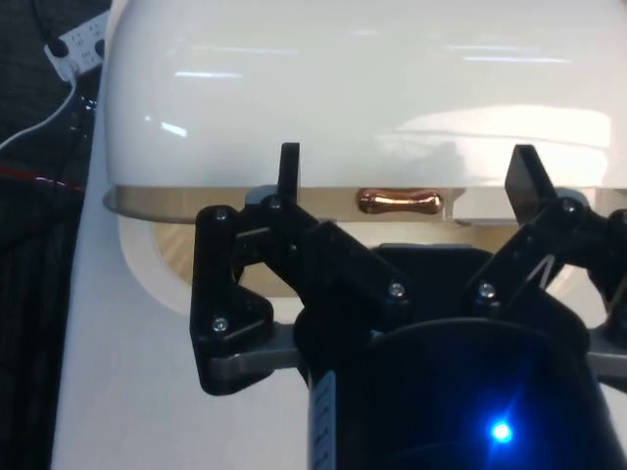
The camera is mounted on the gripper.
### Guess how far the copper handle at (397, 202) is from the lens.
29.5 centimeters

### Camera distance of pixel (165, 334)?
59.5 centimeters

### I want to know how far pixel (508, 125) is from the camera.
29.2 centimeters

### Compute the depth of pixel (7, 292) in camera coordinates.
128.9 centimeters

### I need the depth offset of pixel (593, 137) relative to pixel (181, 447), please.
-33.0 centimeters

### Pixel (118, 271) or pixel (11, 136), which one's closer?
pixel (118, 271)

